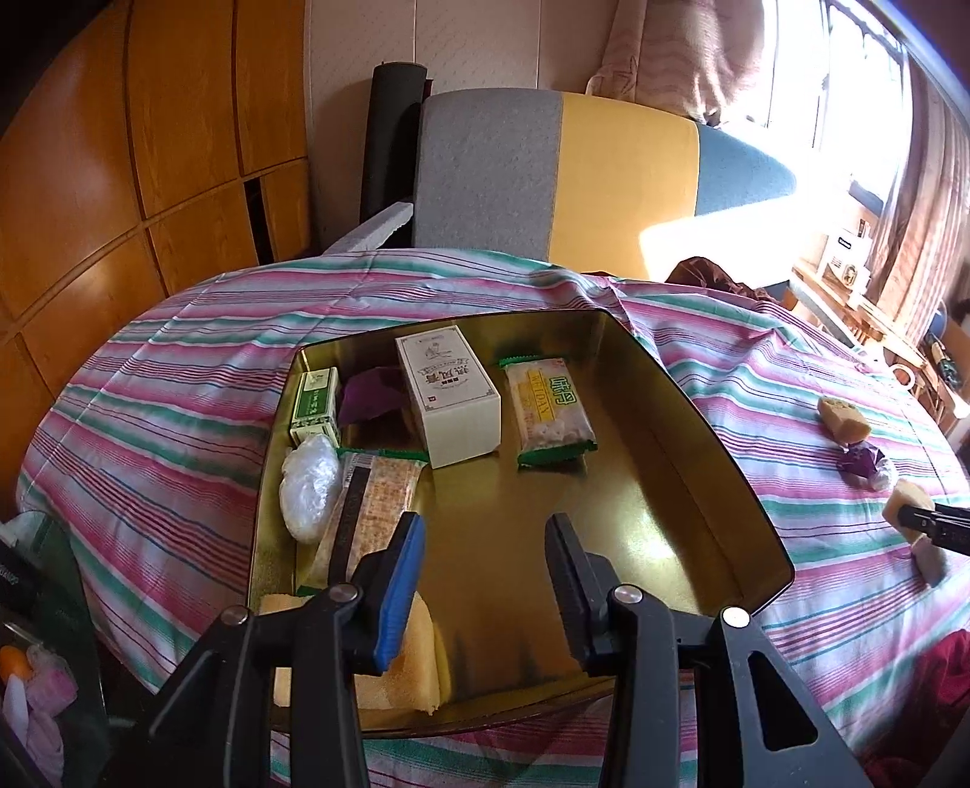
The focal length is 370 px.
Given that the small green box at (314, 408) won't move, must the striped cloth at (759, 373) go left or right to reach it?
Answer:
left
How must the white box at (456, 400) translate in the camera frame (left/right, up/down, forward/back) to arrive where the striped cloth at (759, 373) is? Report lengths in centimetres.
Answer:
36 cm to the right; 5 cm up; 13 cm forward
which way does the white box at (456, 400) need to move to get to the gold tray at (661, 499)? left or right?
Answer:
right
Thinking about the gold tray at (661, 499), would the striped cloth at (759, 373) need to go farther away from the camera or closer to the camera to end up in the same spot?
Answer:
closer
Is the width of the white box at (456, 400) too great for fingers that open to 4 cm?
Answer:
yes
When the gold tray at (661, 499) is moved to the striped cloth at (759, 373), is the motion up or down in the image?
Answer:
up
